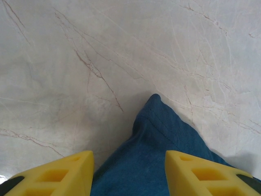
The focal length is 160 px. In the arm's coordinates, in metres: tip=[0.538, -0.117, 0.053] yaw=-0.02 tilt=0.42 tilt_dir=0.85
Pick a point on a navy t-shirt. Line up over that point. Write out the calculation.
Navy t-shirt: pixel (155, 134)
Going straight down, the gripper lands at: (123, 149)
Offset right in the picture ≈ 0.022 m
Offset up in the picture ≈ 0.007 m
Picture right, in the arm's axes = (cos(yaw), sin(yaw)) = (cos(-0.02), sin(-0.02)) = (1.000, -0.020)
Picture up, in the arm's axes = (-sin(yaw), cos(yaw)) = (0.020, 1.000)
Move = offset right × picture right + offset up × picture up = 0.022 × (1.000, -0.020) + 0.007 × (0.020, 1.000) = (0.022, 0.007) m
Target = tip + move = (0.538, -0.117) + (0.022, 0.007) = (0.560, -0.110) m
Distance to move = √(0.022² + 0.007²) = 0.023 m
Lined up to begin with (within 0.02 m)? 0.023 ≥ 0.02, so no
